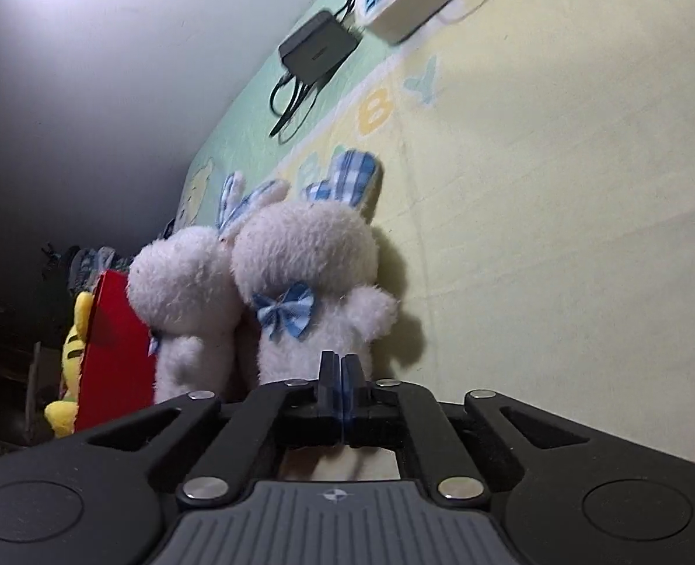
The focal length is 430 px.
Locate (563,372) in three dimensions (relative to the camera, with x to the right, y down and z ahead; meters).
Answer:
(0.077, 0.033, 0.140)

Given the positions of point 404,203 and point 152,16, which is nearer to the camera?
point 404,203

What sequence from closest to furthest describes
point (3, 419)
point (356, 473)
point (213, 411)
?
1. point (213, 411)
2. point (356, 473)
3. point (3, 419)

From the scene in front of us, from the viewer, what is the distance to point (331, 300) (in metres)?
0.20

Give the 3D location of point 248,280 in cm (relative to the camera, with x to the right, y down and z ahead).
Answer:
(-5.0, -0.1, 21.6)

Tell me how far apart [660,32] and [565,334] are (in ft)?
0.44

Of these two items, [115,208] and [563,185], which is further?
[115,208]

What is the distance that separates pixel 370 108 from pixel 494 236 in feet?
0.54

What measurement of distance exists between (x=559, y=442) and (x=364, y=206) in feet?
0.69

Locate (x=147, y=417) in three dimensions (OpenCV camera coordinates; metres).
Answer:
(-0.040, 0.028, 0.079)

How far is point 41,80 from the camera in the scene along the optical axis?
0.55 m

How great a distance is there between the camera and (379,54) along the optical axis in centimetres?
31.0

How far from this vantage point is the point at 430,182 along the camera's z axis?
0.744ft

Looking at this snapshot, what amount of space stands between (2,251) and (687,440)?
1551 mm

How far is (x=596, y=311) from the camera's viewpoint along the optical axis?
136 mm

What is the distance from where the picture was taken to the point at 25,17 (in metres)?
0.44

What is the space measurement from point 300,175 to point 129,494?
332mm

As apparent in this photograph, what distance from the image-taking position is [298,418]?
0.300 feet

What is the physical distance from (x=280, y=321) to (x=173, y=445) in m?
0.14

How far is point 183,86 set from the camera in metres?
0.61

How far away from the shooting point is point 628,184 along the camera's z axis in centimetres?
13.5

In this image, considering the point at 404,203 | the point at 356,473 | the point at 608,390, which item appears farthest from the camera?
the point at 404,203

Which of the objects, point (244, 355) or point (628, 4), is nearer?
point (628, 4)
